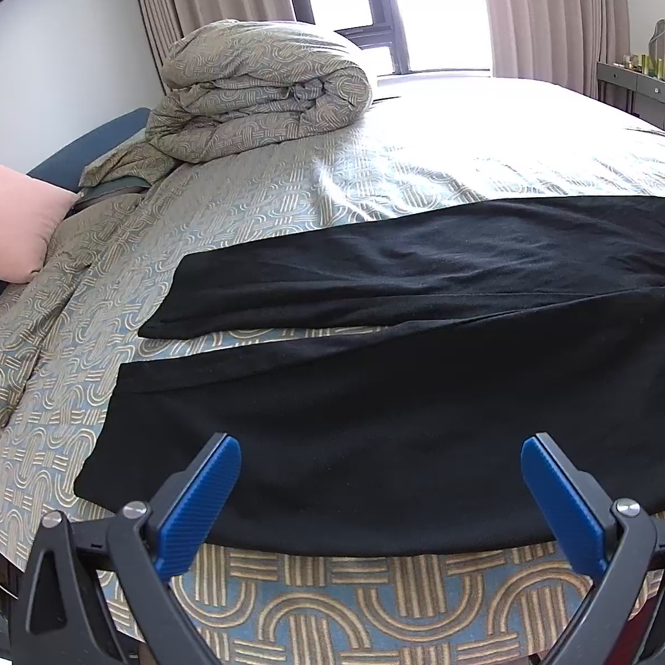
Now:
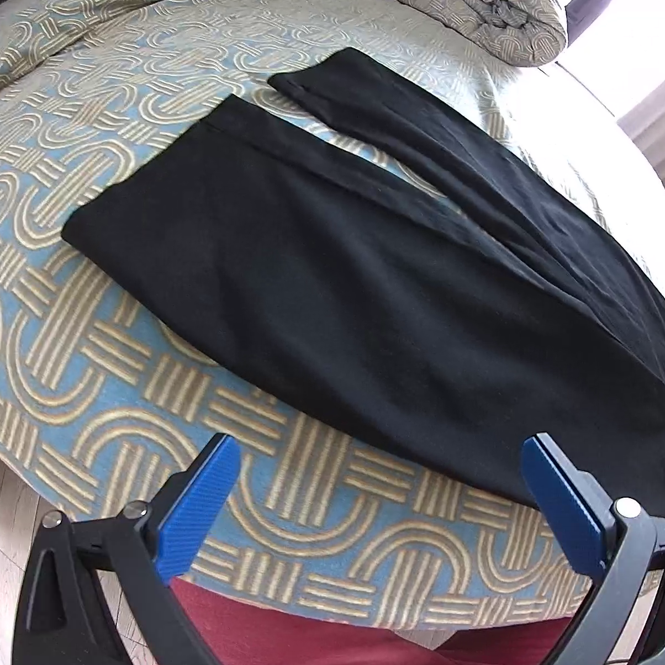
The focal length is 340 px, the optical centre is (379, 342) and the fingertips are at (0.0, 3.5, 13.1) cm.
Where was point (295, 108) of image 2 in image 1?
[162, 342]
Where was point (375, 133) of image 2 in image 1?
[218, 320]
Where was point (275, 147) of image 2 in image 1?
[156, 385]
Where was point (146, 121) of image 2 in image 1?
[93, 406]
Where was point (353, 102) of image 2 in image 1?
[196, 307]
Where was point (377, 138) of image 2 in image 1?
[220, 323]
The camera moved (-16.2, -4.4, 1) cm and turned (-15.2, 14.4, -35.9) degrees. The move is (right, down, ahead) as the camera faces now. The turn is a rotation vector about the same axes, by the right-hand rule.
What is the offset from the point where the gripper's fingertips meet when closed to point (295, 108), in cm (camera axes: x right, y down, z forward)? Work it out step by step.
Match in image 1: (162, 342)
Lens distortion: too large to triangulate
Estimated depth ~ 21.1 cm
Right of the camera ~ -6.4 cm
Down from the camera ~ -18.0 cm
Offset = (right, down, depth) - fingertips = (-6.4, -18.0, 21.1) - (0.0, 3.5, 13.1) = (-6.4, -21.5, 8.0) cm
Between the fingers? no
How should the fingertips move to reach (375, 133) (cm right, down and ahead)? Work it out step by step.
Match in image 1: (218, 320)
Lens distortion: too large to triangulate
Estimated depth ~ 22.8 cm
Right of the camera ~ -0.3 cm
Down from the camera ~ -16.2 cm
Offset = (right, down, depth) - fingertips = (-0.3, -16.2, 22.8) - (0.0, 3.5, 13.1) = (-0.3, -19.7, 9.7) cm
Between the fingers? no
